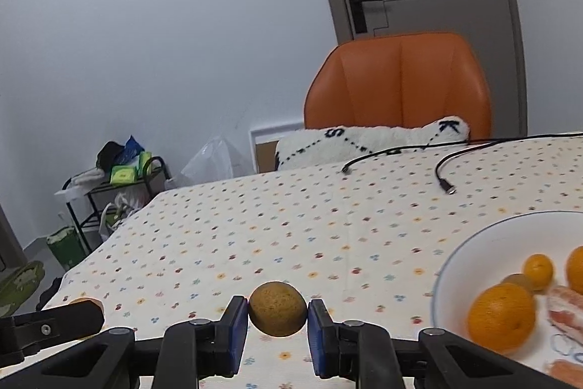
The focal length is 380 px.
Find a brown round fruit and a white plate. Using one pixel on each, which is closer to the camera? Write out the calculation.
Brown round fruit: pixel (276, 309), depth ≈ 12.7 cm
White plate: pixel (495, 253), depth ≈ 23.4 cm
Compare the depths: 12.7 < 23.4
Answer: brown round fruit
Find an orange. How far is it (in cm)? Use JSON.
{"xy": [501, 318], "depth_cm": 17.1}
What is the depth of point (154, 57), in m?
1.70
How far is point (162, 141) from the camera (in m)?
1.91
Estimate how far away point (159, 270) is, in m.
0.38
